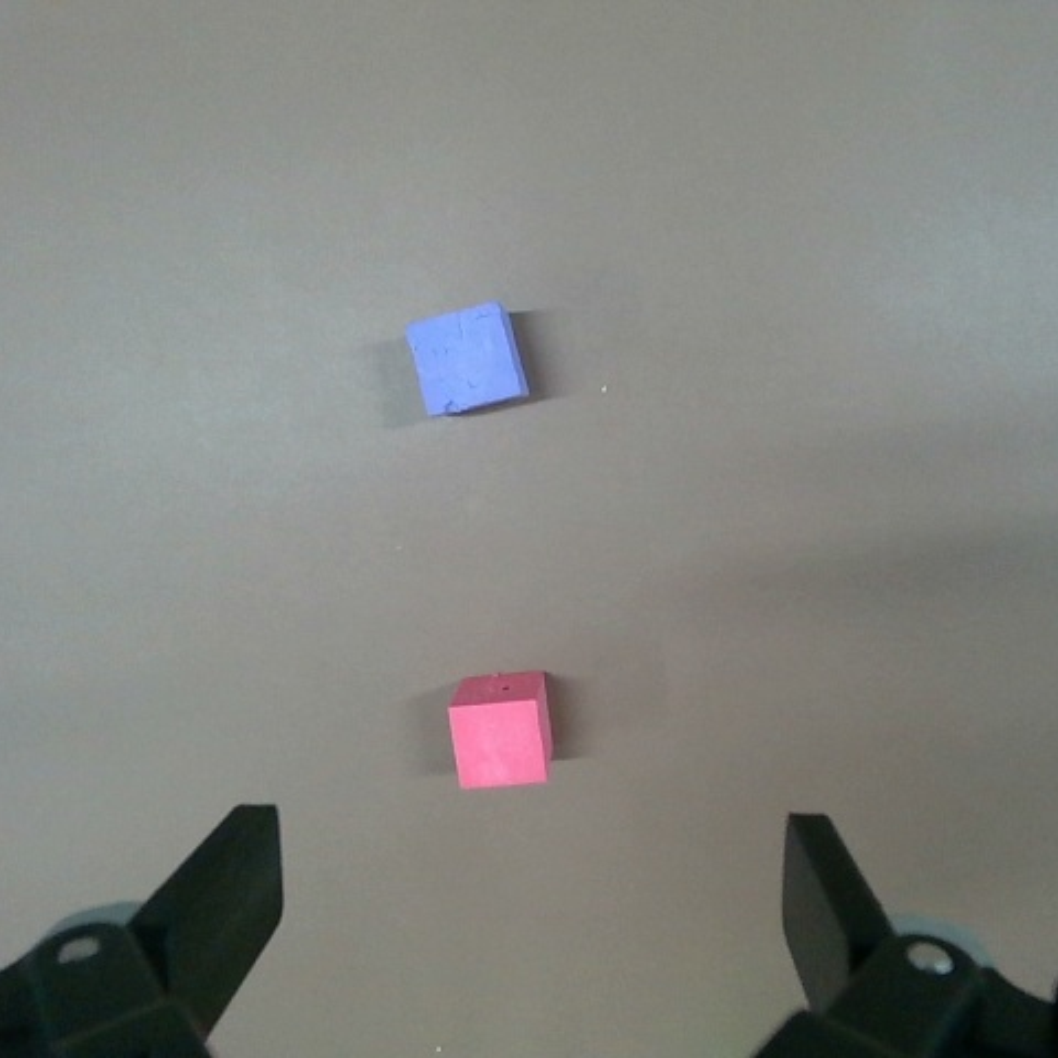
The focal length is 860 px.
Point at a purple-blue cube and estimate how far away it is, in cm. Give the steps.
Pixel: (466, 351)
Edges: (416, 373), (516, 346)
Size in the image = √((516 − 416)² + (373 − 346)²) = 104 px
True size ≈ 6.6 cm
Depth = focal length × true size ÷ size in the image = 860 × 6.6 ÷ 104 = 54.6 cm
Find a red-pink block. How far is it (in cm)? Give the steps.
Pixel: (501, 728)
Edges: (495, 674), (506, 786)
Size in the image = √((506 − 495)² + (786 − 674)²) = 113 px
True size ≈ 7.8 cm
Depth = focal length × true size ÷ size in the image = 860 × 7.8 ÷ 113 = 59.4 cm
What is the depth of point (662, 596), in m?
0.614
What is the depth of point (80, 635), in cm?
62.7
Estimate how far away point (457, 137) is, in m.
0.567
